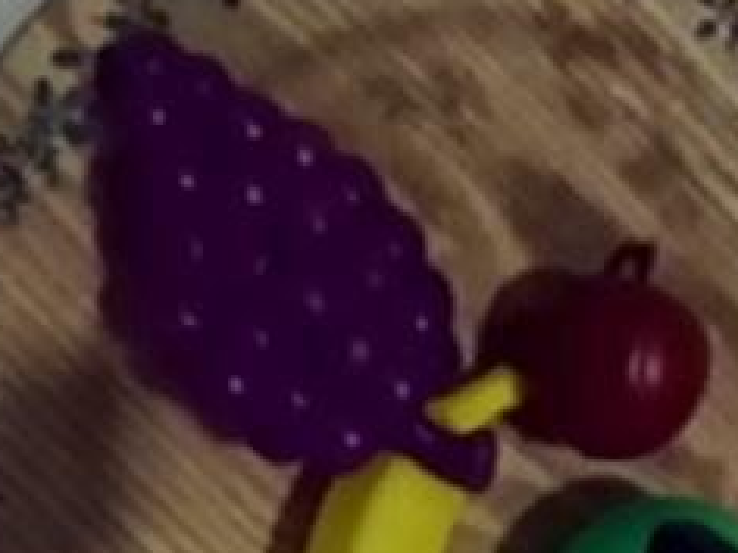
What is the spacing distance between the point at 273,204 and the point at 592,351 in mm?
93

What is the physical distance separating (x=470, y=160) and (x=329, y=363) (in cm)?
9.0

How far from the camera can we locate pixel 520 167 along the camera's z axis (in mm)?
348

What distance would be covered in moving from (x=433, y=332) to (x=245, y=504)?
0.243 ft

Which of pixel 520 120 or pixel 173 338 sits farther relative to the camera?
pixel 520 120

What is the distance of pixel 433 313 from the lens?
291 mm

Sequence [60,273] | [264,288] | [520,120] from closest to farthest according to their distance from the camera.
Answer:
[264,288] → [60,273] → [520,120]

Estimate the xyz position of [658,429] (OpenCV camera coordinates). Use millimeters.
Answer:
(77, 40, 313)

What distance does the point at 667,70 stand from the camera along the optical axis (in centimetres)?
35.7

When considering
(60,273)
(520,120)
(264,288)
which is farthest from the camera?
(520,120)

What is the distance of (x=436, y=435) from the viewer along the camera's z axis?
0.298 meters

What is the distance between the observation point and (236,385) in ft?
0.915

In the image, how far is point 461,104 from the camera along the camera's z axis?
1.125 ft

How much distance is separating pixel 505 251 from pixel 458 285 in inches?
0.69

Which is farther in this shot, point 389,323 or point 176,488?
point 176,488

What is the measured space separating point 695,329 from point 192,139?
140mm

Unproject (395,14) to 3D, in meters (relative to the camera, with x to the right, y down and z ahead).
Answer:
(0.008, -0.074, 0.335)

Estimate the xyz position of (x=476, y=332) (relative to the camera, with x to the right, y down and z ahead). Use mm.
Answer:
(30, 16, 342)

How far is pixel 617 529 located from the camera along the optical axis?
12.41 inches

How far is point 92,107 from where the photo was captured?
0.306 meters

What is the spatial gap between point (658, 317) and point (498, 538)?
0.264 ft

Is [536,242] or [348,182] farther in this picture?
[536,242]

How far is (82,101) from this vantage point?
1.003 ft
